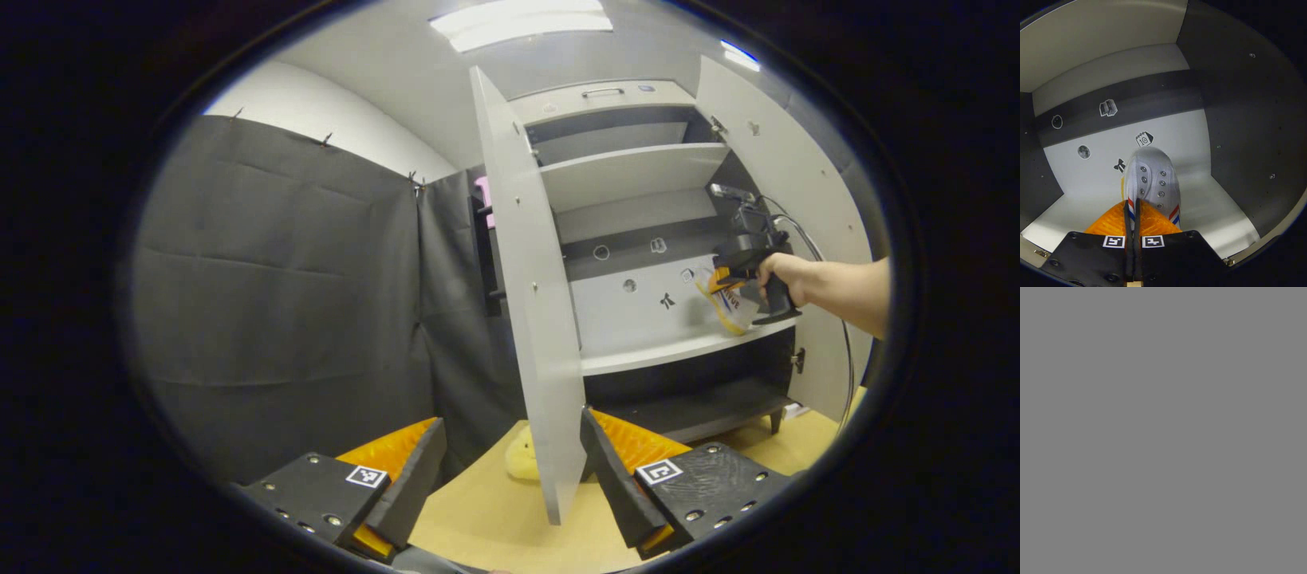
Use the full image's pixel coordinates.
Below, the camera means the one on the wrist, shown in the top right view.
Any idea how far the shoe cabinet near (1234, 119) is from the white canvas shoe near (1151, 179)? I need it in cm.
Around 16.6 centimeters.
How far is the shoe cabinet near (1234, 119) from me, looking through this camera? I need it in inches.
Around 7.2 inches.
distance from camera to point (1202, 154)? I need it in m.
Estimated at 0.320 meters.
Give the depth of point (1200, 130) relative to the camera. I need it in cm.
Estimated at 30.4 centimeters.
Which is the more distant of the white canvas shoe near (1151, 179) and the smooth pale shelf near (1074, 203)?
My answer is the smooth pale shelf.
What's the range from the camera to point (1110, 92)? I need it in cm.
It's 25.8 centimeters away.
